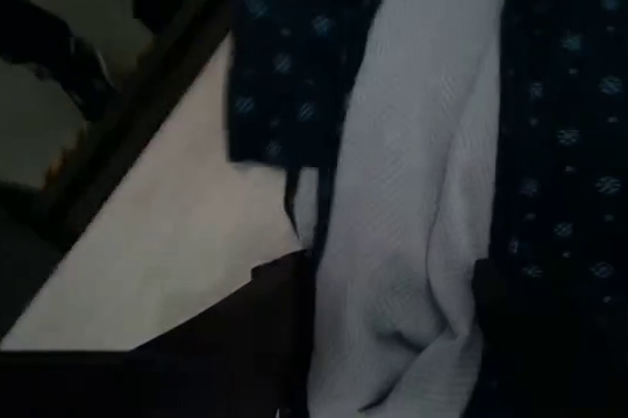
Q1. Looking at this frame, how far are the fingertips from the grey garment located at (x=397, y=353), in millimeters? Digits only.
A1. 22

